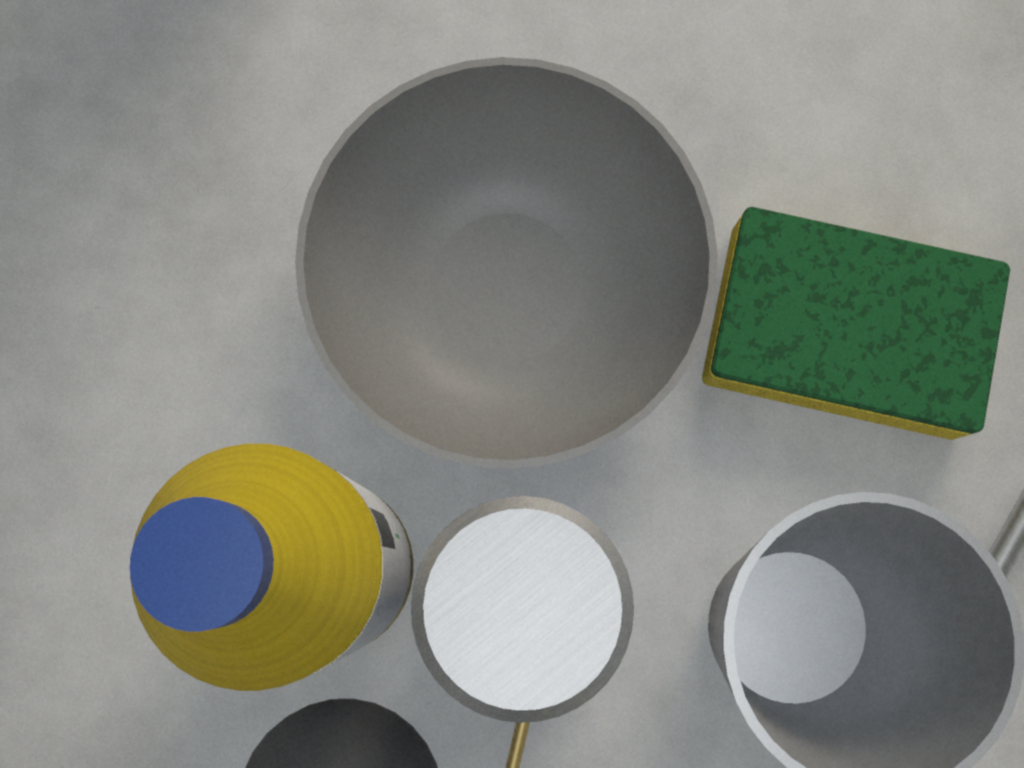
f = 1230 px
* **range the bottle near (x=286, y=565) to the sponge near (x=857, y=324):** 258 millimeters
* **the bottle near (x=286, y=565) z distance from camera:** 303 millimeters
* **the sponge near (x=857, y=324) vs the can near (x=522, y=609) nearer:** The can
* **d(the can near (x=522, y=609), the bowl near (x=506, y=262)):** 179 millimeters
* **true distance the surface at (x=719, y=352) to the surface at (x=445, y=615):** 166 millimeters
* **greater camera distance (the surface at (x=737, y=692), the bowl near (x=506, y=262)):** The bowl near (x=506, y=262)
